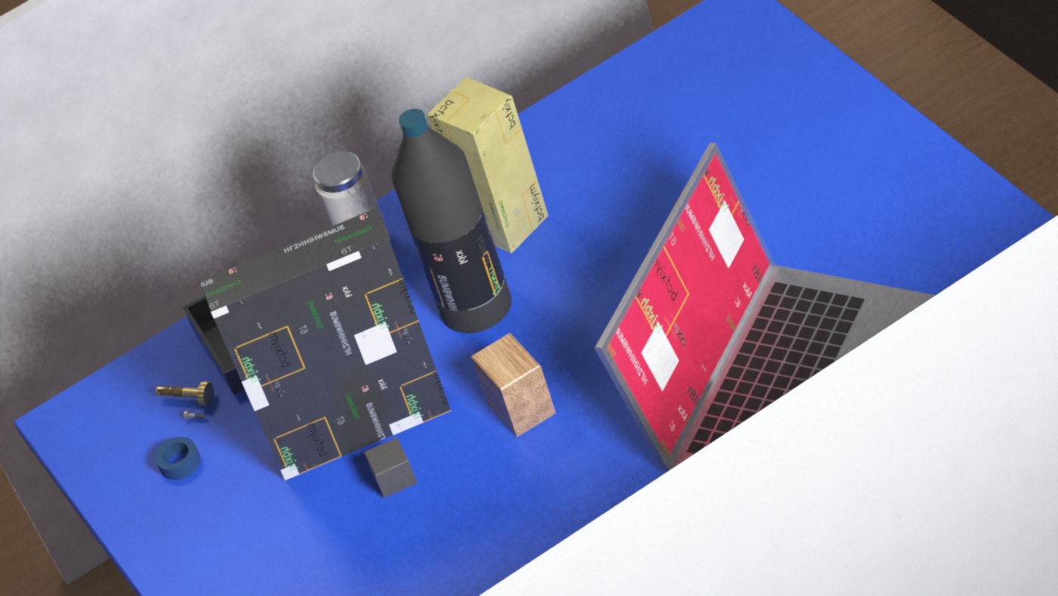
the block at column 513, row 384 camera depth (metres): 3.2
Euclidean point column 1020, row 181–the bottle at column 449, row 228 (metres): 1.3
point column 121, row 116 depth from viewpoint (metres): 3.7
point column 279, row 396 observed depth (metres): 3.2
direct distance the cube at column 390, row 467–point column 22, row 213 (metres): 0.8
